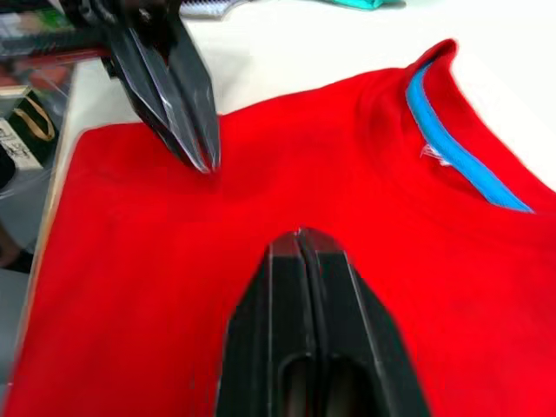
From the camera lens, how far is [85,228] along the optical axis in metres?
0.146

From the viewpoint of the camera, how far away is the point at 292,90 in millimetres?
229

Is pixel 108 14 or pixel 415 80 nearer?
pixel 108 14

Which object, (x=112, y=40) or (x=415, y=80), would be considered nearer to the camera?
(x=112, y=40)

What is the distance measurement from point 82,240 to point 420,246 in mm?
141

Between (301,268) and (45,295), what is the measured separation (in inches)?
4.35

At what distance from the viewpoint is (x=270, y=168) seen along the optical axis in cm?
16.4

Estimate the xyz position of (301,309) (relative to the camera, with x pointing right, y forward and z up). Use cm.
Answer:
(0.4, 6.2, -1.8)

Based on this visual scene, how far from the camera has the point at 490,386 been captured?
0.107 meters

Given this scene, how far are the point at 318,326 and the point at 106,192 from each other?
0.133m

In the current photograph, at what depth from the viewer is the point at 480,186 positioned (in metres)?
0.158

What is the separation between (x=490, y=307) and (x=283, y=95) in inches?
5.96

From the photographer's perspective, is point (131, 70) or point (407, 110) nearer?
point (131, 70)

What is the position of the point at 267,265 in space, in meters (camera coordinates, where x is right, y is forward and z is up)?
(-0.002, 0.072, -0.012)

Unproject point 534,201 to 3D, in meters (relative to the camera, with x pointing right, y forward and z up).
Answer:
(0.116, 0.153, 0.004)

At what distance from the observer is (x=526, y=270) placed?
0.436 ft

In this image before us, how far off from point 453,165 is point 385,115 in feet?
0.142

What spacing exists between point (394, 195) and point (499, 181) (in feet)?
0.167

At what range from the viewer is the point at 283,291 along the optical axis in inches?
2.56

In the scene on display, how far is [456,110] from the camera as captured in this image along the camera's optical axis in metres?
0.185

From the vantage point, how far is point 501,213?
14.7cm
